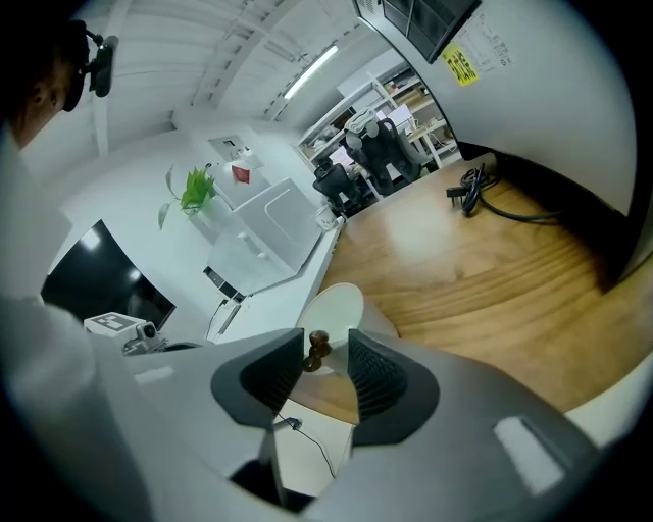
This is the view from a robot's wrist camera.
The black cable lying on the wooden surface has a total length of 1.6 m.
please estimate depth for the point at (318,347)
(in inches) Digits only.
Answer: 4.4
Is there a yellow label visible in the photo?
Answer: Yes, a yellow label is visible in the photo.
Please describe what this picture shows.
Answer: The picture shows a gripper's view of a wooden work surface with a pale cup-like container and a black cable, in a white room with a plant, a dark screen, office chairs and shelves in the background.
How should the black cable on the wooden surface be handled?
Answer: The black cable should be gripped gently by its coiled bundle and lifted slowly so that it does not snag or become strained.
How far is the spot at (249,192) from where the picture was taken? (in inches) Digits only.
Answer: 41.3
Depth ordering question: the container at (342,301) in front of the spot at (312,379) relative to the camera? Write 1 for yes and 0 for no.
Answer: 1
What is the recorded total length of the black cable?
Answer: The recorded total length of the black cable is 1.6 m.
Estimate depth: the spot at (260,224). (in inches) Digits only.
Answer: 15.5
